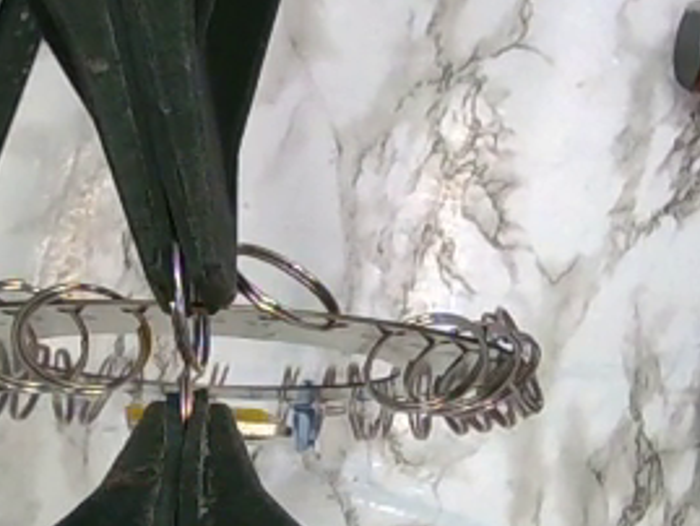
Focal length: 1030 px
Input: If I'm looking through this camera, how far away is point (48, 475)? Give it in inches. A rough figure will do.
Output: 16 in
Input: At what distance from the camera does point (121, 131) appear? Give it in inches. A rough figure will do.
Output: 6 in
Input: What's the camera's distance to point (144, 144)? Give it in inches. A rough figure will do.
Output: 6 in
